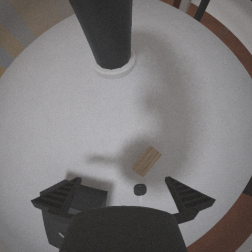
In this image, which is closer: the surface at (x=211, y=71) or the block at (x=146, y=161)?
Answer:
Pretty sure it's the block at (x=146, y=161).
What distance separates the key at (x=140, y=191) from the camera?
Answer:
I'd say 0.170 m.
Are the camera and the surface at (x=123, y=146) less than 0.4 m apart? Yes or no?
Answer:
Yes
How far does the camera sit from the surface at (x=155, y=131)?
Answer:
About 0.189 m from the camera.
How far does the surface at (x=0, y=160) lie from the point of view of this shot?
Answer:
Its depth is about 0.179 m.
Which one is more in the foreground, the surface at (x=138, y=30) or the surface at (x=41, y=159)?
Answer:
That would be the surface at (x=41, y=159).
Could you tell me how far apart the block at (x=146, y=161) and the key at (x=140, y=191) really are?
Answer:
Best guess: 0.064 m.
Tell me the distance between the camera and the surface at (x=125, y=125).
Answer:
0.191 m, roughly.
